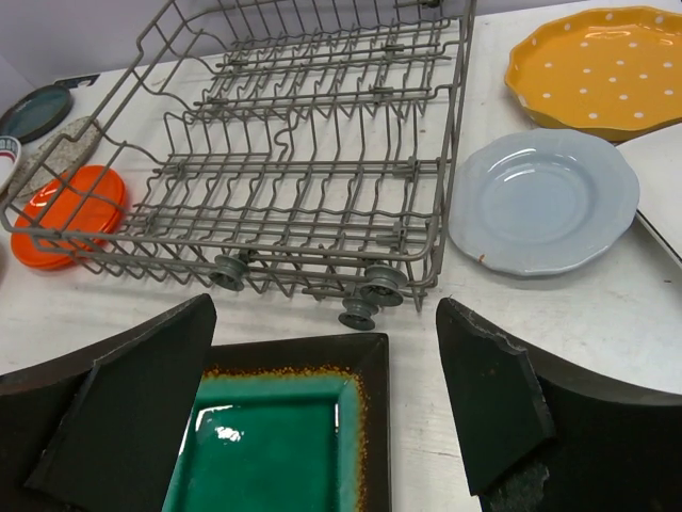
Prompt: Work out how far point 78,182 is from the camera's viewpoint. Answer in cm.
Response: approx. 53.1cm

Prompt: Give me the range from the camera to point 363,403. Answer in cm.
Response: approx. 29.8cm

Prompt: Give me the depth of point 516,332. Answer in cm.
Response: approx. 31.6cm

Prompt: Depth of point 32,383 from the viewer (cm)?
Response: approx. 7.0cm

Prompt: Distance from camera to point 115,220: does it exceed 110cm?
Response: no

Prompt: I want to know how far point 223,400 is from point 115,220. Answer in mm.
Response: approx. 279mm

